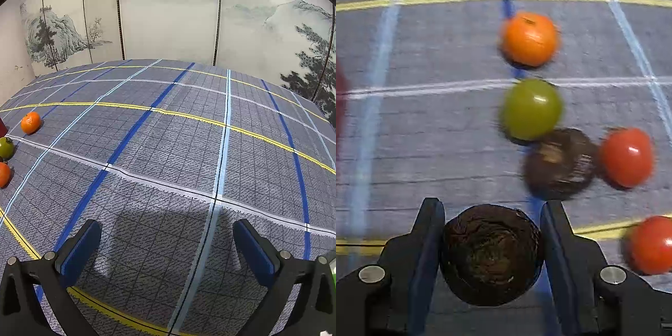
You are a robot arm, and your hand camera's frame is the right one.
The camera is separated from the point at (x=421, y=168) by 200 mm.
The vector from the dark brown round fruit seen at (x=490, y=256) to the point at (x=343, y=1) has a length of 291 mm.
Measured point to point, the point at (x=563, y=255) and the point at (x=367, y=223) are 127 mm apart.
